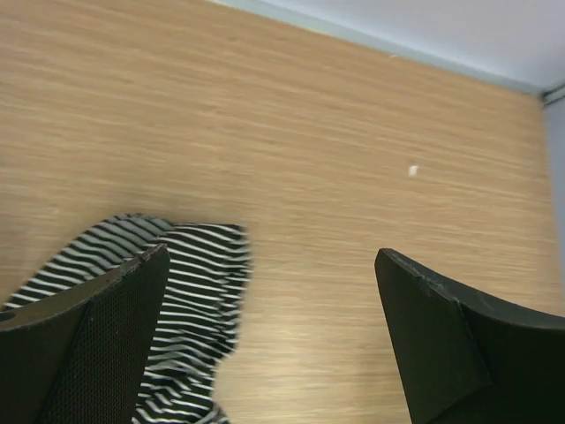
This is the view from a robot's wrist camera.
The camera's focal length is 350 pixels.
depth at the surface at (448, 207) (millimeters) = 536
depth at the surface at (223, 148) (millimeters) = 443
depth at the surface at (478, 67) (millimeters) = 616
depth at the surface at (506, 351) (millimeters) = 69
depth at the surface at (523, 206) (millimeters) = 587
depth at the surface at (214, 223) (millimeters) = 422
